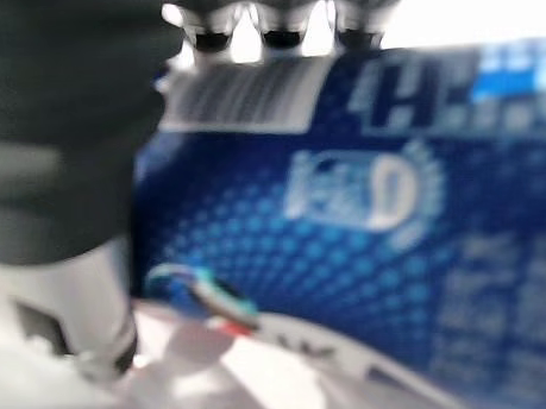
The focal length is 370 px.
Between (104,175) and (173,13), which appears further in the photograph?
(173,13)

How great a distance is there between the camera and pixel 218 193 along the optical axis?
0.08 meters

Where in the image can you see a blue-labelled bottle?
[400, 236]

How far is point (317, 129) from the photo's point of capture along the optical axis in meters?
0.08

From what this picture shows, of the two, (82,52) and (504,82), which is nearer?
(82,52)

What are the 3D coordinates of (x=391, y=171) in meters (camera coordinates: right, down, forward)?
(0.022, -0.006, 0.075)

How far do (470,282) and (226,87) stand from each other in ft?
0.22

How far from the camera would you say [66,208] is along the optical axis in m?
0.06

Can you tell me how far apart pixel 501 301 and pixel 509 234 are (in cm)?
1.1

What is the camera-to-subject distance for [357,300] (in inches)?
2.94

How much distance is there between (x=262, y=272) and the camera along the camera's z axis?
79mm

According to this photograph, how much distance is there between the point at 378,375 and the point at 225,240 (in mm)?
44

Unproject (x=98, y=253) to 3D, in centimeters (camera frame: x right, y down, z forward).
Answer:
(-3.3, 0.9, 6.7)

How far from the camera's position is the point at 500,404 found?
0.08m

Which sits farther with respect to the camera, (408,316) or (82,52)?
(408,316)

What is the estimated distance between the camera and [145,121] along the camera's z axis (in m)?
0.06

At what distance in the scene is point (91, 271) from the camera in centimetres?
6.7

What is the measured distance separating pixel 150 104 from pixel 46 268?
0.03m
